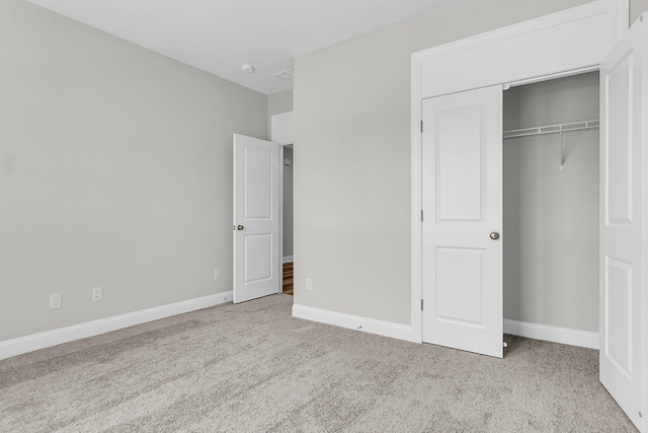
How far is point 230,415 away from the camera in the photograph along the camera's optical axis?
74.6 inches

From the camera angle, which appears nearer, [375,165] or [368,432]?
[368,432]

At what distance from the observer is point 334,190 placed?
3611mm

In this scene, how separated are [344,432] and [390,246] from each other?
1.74 m

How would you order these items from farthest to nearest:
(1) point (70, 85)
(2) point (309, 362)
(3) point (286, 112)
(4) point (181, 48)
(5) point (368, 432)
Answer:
(3) point (286, 112)
(4) point (181, 48)
(1) point (70, 85)
(2) point (309, 362)
(5) point (368, 432)

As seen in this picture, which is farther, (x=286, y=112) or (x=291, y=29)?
(x=286, y=112)

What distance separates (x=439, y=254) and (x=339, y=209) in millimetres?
1079

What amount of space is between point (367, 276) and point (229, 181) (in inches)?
90.3

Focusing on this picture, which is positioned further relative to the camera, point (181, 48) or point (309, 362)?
point (181, 48)

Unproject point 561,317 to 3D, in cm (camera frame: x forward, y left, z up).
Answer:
(296, -196, -83)

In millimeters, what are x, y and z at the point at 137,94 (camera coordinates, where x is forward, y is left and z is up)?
(3646, 1895, 1233)

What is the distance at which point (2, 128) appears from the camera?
2750 millimetres

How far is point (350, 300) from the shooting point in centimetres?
346

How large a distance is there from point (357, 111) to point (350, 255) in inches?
54.5

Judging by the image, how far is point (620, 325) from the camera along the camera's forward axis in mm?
1952

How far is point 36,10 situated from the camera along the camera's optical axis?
9.66ft

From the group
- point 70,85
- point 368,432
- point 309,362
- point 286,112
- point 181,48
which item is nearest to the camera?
point 368,432

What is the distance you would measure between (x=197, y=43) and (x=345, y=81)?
5.03ft

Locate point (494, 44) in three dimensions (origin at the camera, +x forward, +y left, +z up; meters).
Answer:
(2.73, -1.30, 1.31)

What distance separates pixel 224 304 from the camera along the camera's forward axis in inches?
173

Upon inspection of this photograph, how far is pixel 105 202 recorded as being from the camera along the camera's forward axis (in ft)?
11.1

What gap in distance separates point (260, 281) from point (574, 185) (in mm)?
3564

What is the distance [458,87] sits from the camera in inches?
113
